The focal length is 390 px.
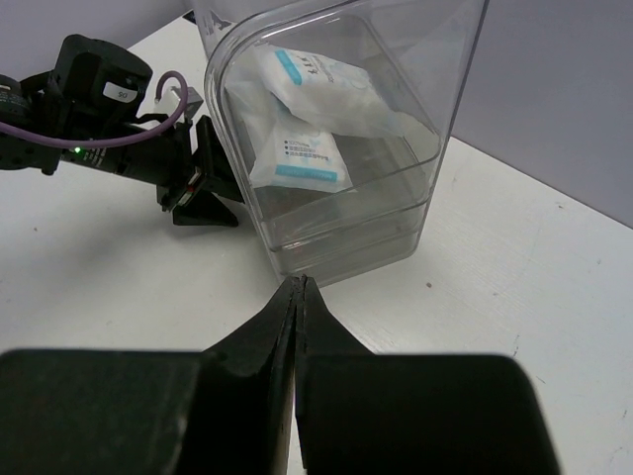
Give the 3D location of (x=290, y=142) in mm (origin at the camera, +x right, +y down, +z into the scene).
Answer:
(-24, -90, 345)

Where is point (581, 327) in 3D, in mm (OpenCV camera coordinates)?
(283, 90, 410)

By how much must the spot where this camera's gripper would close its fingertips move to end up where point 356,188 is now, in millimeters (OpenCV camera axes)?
(40, -63, 177)

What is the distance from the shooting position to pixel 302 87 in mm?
351

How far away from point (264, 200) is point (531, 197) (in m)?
0.366

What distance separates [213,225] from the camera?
51.3 cm

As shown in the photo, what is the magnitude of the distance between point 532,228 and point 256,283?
34.5 centimetres

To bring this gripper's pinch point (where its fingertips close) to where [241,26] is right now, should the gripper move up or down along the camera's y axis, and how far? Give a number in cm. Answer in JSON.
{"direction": "up", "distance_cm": 12.0}

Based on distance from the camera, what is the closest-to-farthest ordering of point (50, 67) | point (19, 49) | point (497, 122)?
1. point (497, 122)
2. point (19, 49)
3. point (50, 67)

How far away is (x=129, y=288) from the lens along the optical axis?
1.556 ft

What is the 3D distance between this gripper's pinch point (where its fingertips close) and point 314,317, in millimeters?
48

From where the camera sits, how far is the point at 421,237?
48.1 centimetres

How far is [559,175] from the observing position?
490mm

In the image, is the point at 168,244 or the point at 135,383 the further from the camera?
the point at 168,244

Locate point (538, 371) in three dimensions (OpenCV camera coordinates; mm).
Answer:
(226, 130, 390)

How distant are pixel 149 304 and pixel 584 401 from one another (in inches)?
18.72

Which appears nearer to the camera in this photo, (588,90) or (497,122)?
(588,90)

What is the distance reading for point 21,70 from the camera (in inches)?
26.08

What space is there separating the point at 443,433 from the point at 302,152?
32.6cm

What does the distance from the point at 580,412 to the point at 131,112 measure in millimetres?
513

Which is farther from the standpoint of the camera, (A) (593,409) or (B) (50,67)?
(B) (50,67)

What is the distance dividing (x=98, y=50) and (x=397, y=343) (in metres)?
0.390

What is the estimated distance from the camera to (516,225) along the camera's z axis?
479mm

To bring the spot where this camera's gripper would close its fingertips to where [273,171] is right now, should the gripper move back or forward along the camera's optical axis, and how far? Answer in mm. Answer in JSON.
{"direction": "forward", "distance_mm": 183}

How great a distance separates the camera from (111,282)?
0.480 meters

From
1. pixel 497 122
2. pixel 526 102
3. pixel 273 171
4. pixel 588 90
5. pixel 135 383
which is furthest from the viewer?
pixel 497 122

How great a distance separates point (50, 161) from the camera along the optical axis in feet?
1.123
